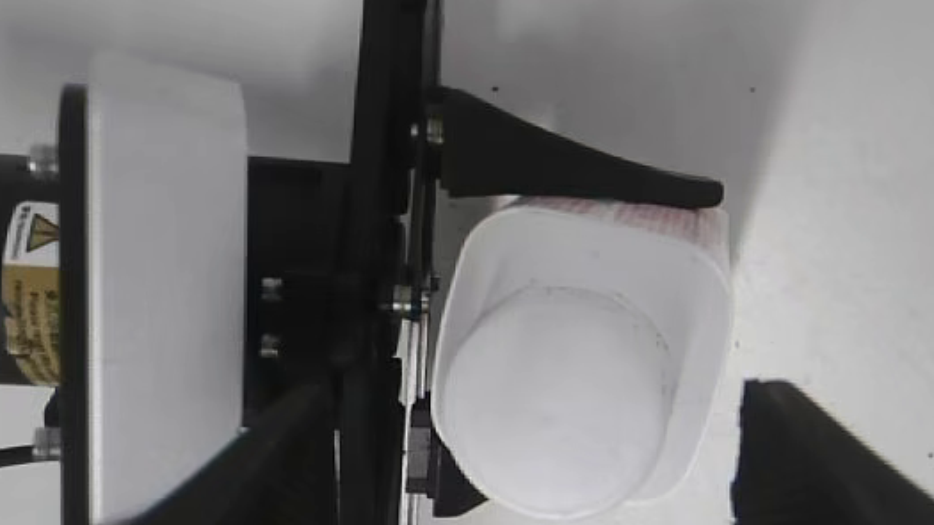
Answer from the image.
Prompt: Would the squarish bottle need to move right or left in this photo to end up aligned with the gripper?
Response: Left

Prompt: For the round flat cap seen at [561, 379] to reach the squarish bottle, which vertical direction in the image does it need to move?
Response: Up

